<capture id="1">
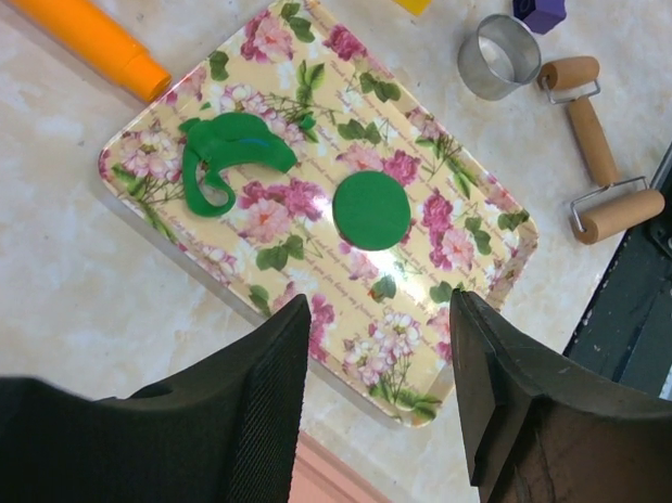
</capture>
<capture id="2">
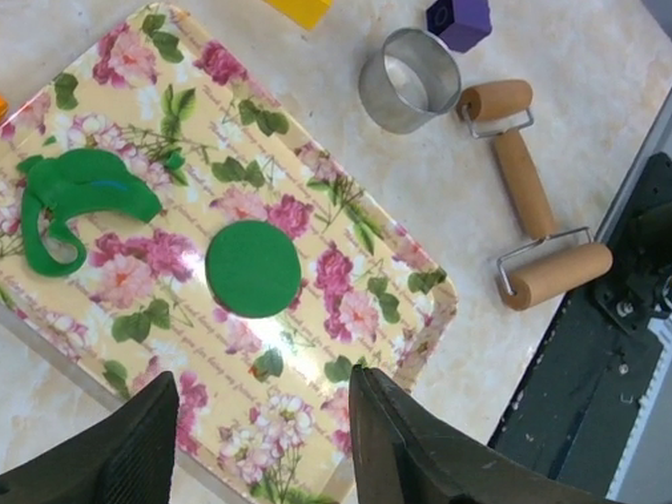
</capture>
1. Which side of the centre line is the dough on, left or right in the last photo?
left
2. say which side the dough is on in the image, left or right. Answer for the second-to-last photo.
left
